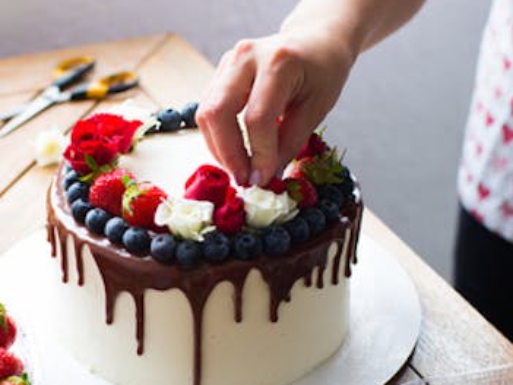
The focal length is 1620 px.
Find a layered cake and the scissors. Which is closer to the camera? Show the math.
Layered cake: pixel (196, 262), depth ≈ 99.2 cm
Scissors: pixel (65, 91), depth ≈ 140.9 cm
Compare the depths: 99.2 < 140.9
Closer: layered cake
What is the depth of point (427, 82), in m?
1.82
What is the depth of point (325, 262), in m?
1.02
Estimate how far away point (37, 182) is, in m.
1.27
